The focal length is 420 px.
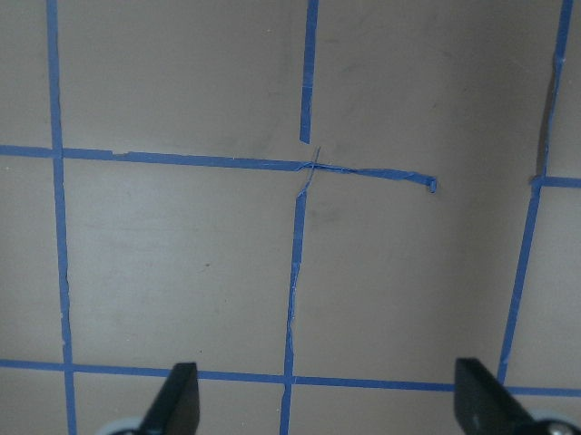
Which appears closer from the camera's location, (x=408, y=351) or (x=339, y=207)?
(x=339, y=207)

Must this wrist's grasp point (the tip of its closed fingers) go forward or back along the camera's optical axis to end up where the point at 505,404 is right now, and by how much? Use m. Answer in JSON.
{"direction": "back", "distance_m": 0.047}

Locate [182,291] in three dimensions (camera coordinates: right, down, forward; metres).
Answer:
(-0.117, 0.078, 0.451)

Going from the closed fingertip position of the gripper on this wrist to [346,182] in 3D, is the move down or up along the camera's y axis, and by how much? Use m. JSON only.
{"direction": "up", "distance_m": 0.095}

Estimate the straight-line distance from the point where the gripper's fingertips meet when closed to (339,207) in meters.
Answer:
0.282

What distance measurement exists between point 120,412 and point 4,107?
1.151 feet

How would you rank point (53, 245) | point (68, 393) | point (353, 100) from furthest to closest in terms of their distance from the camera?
point (68, 393) → point (53, 245) → point (353, 100)

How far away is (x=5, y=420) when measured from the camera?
48.4 cm

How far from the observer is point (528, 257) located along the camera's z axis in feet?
1.455

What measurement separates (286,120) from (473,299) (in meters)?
0.275

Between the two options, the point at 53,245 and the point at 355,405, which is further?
the point at 355,405

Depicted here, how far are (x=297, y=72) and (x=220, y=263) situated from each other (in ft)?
0.681

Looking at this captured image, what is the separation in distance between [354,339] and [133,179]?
28.8cm

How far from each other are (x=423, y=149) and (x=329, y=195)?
104mm

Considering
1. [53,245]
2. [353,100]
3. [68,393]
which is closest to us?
[353,100]

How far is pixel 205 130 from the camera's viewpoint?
415 mm

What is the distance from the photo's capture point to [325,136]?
416 millimetres

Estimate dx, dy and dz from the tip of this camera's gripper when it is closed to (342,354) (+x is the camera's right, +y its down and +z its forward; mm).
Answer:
(44, 93, 307)

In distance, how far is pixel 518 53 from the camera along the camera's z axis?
0.400m

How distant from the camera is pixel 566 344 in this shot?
465 mm

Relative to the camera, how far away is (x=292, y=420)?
1.592ft

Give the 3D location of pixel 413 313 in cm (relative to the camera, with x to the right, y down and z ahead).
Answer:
(13.2, 10.2, 45.7)

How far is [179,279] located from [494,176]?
0.342 m

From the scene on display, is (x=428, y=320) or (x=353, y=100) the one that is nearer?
(x=353, y=100)

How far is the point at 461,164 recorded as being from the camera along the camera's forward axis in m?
0.422

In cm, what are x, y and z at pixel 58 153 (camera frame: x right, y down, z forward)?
(-23.3, -6.5, 42.0)

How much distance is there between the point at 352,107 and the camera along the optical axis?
16.16 inches
